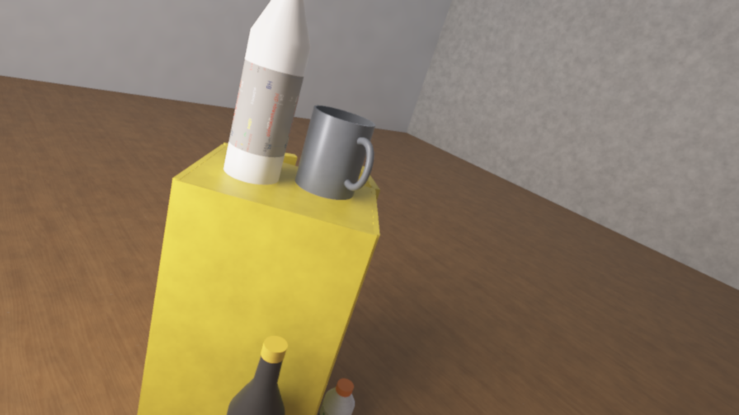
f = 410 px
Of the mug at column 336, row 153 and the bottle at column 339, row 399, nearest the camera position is the mug.
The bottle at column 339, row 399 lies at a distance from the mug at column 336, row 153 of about 17.4 in.
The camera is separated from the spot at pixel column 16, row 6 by 79.7 in.
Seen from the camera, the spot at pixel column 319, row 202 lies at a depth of 22.3 in.
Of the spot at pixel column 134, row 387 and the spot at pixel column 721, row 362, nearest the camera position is the spot at pixel column 134, row 387.
